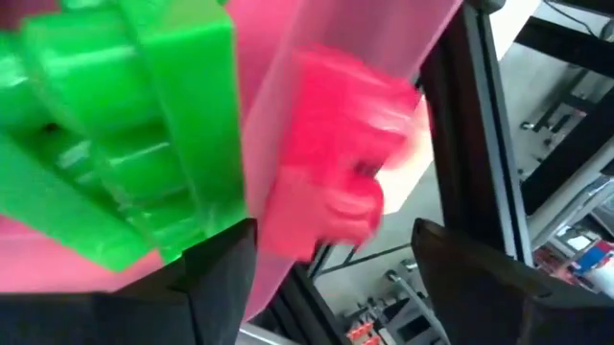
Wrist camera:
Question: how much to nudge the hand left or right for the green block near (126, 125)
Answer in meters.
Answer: Around 0.056 meters left.

